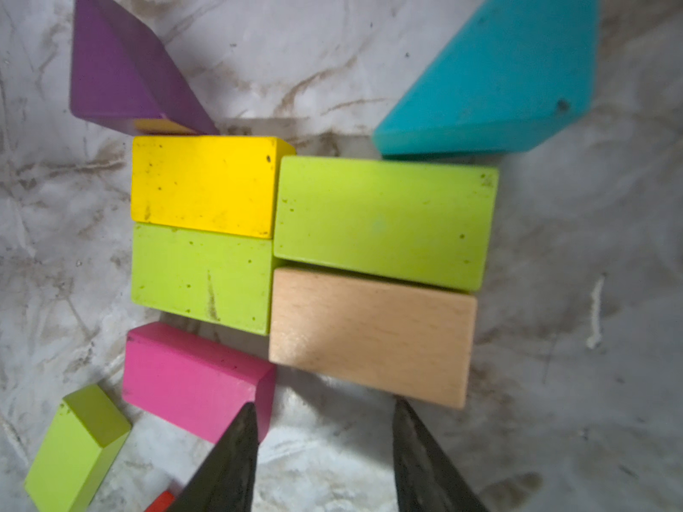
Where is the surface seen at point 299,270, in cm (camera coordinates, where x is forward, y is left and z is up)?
(9.0, 1.3, -0.4)

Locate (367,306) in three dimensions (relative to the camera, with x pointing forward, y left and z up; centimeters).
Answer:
(8.4, -0.7, -1.4)

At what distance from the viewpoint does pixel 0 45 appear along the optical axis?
138 mm

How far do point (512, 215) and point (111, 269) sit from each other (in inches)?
6.43

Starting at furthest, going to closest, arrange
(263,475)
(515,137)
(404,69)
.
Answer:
(263,475), (404,69), (515,137)

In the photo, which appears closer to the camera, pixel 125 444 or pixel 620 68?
pixel 620 68

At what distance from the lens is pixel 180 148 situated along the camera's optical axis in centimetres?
9.6

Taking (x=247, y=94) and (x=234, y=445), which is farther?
(x=247, y=94)

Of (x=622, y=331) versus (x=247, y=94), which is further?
(x=247, y=94)

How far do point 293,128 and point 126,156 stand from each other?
8.1cm

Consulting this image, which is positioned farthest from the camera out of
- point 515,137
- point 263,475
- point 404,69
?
point 263,475

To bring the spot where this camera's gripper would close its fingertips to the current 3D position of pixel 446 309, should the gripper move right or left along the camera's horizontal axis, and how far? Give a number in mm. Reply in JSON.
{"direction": "right", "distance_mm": 33}

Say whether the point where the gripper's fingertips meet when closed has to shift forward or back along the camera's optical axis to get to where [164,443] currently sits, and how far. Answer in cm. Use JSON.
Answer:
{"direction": "forward", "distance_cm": 3.1}

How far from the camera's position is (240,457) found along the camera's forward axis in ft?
0.24

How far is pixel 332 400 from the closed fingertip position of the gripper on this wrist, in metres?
0.009

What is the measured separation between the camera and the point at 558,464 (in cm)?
8.7

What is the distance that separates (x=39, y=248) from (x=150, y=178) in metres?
0.10

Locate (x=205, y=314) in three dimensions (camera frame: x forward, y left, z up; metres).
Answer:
(0.098, 0.048, -0.019)

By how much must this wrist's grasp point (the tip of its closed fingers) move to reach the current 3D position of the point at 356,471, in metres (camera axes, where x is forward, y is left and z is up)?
(0.008, -0.010, -0.022)

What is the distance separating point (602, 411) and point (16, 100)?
0.889ft

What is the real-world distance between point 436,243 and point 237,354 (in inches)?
3.23

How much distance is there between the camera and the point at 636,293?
80 millimetres

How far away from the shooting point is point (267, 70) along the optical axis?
10.2 centimetres

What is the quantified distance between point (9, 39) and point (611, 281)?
0.889 ft

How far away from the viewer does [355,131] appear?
9.5 cm

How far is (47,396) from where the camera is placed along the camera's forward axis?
0.15 metres

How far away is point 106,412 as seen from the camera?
12.8 cm
